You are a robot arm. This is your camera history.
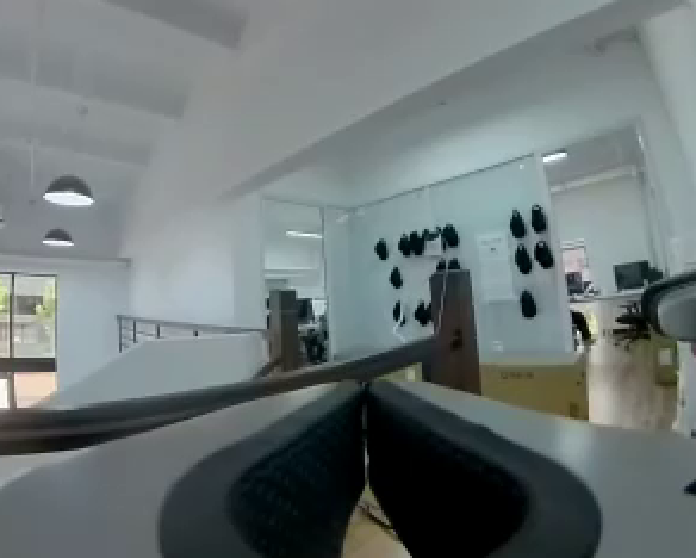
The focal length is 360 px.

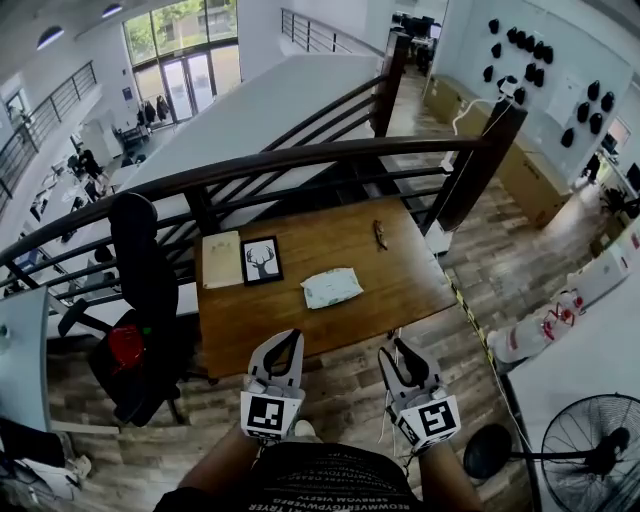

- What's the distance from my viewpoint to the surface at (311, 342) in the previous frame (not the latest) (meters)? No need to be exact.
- ~5.6 m.
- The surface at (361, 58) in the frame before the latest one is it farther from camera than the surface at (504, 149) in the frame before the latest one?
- No.
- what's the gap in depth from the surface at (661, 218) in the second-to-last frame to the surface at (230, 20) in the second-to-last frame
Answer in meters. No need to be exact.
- ~0.4 m.
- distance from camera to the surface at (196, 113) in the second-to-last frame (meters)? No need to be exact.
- ~3.6 m.
